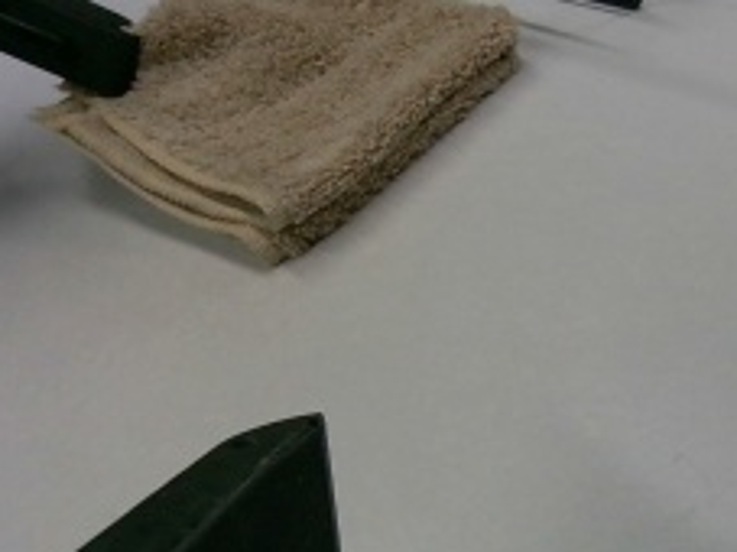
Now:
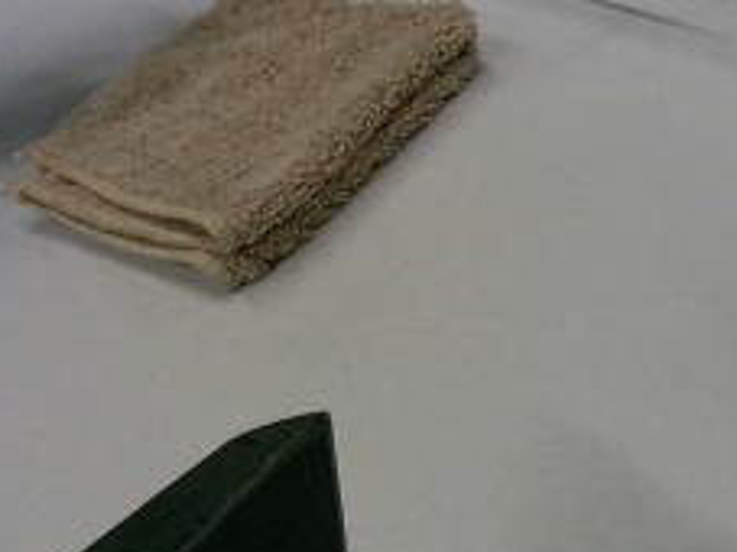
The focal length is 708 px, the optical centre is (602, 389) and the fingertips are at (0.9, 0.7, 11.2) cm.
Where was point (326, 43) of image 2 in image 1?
[374, 38]
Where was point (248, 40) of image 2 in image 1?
[299, 17]
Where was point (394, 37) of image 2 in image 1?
[440, 36]
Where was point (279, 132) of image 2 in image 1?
[328, 121]
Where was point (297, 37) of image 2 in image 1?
[346, 26]
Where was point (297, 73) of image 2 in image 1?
[347, 67]
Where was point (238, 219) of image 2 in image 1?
[290, 200]
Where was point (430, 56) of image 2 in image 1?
[474, 58]
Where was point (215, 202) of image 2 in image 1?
[268, 183]
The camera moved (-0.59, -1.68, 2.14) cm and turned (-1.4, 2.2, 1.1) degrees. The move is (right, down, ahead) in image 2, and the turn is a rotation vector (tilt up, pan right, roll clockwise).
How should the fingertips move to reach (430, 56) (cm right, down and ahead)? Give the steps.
Match in image 1: (474, 58)
Lens distortion: small
Without the rotation = (474, 58) rotated by (1.4, -2.2, -1.1) degrees = (437, 37)
Parallax in y = 37 - 56 = -19 px
Pixels from centre = 37 - 389 = -352 px
Depth = (focal length × move down - pixels from centre × move ahead) / parallax = (708 × (-1.68) - (-352) × 2.14) / (-19) = (-1189.44 - (-753.28)) / (-19) = -436.16 / (-19) = 23.0 cm
Right of the camera = (x - centre x) × depth / focal length = (430 - 602) × 23.0 / 708 = -5.6 cm
Down from the camera = (y - centre y) × depth / focal length = (56 - 389) × 23.0 / 708 = -10.8 cm
Offset = (right, down, depth) - fingertips = (-5.6, -10.8, 23.0) - (0.9, 0.7, 11.2) = (-6.5, -11.5, 11.8) cm
Would closing now pinch that exact spot? no
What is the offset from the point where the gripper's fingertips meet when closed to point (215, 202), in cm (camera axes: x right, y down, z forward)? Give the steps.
Match in image 1: (268, 183)
Lens distortion: small
Without the rotation = (268, 183) rotated by (1.4, -2.2, -1.1) degrees = (227, 167)
Parallax in y = 167 - 202 = -35 px
Pixels from centre = 167 - 389 = -222 px
Depth = (focal length × move down - pixels from centre × move ahead) / parallax = (708 × (-1.68) - (-222) × 2.14) / (-35) = (-1189.44 - (-475.08)) / (-35) = -714.36 / (-35) = 20.4 cm
Right of the camera = (x - centre x) × depth / focal length = (215 - 602) × 20.4 / 708 = -11.2 cm
Down from the camera = (y - centre y) × depth / focal length = (202 - 389) × 20.4 / 708 = -5.4 cm
Offset = (right, down, depth) - fingertips = (-11.2, -5.4, 20.4) - (0.9, 0.7, 11.2) = (-12.1, -6.1, 9.2) cm
Would closing now pinch that exact spot? no
